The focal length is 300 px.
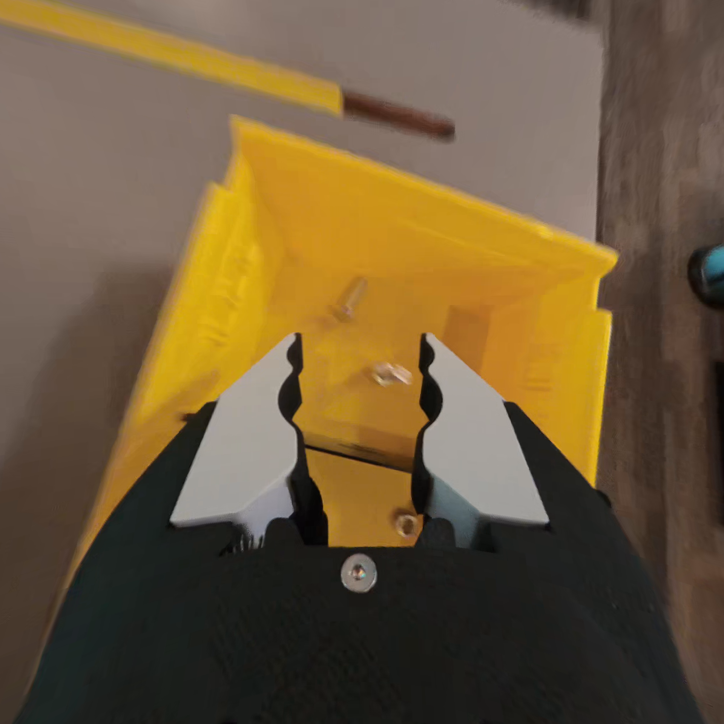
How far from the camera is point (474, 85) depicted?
297 millimetres

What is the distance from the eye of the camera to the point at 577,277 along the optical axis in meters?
0.188

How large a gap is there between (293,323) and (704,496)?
1572 mm

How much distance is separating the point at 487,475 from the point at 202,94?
35.0cm

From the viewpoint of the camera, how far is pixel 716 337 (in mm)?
1156

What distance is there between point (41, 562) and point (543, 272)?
0.377m

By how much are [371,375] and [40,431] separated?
9.22 inches

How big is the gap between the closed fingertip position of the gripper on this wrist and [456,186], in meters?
0.216

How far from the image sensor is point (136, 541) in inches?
2.30

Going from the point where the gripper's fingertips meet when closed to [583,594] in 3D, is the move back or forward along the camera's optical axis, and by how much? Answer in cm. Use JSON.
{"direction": "back", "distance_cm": 10.3}

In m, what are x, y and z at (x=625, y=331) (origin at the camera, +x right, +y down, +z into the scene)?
(0.959, -0.112, 1.104)

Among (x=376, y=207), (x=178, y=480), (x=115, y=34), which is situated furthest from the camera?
(x=115, y=34)

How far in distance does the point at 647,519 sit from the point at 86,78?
5.240ft

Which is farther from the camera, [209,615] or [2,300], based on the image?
[2,300]

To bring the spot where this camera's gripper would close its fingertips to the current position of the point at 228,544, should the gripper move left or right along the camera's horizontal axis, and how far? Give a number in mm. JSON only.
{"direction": "left", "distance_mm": 26}

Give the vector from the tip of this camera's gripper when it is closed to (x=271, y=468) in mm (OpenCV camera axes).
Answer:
(-21, 38, -81)

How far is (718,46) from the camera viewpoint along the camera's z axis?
1348mm

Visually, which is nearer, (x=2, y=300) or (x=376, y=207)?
(x=376, y=207)

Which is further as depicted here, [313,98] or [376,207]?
[313,98]

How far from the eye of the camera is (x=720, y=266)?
45.36 inches

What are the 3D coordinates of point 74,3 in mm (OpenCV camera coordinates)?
(-232, -289, 245)

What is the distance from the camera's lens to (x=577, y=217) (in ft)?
0.977

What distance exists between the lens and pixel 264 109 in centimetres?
26.1

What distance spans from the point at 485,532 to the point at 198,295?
145 mm

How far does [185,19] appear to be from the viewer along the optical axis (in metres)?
0.258

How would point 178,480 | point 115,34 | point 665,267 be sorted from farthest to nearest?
point 665,267, point 115,34, point 178,480

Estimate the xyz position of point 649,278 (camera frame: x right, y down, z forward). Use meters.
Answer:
(1.085, -0.317, 1.148)
